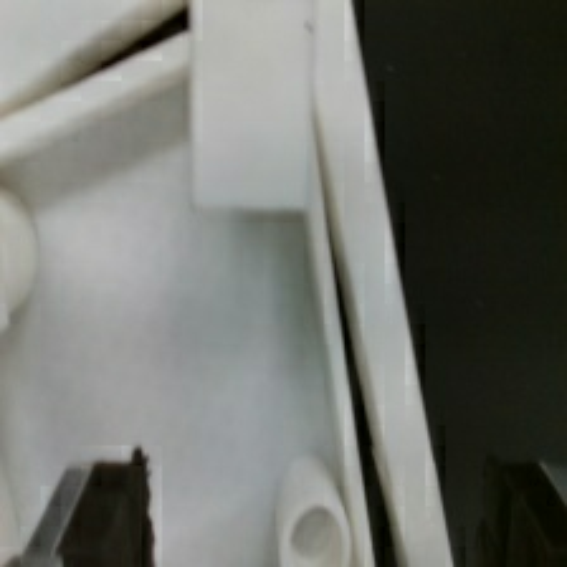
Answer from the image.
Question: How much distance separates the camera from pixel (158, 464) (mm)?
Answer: 200 millimetres

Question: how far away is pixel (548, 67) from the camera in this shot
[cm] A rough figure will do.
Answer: 21 centimetres

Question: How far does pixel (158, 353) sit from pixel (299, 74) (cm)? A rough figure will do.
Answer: 12 centimetres

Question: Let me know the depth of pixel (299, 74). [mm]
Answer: 106 millimetres

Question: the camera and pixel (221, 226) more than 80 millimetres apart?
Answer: yes

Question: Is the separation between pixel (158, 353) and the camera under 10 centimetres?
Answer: no

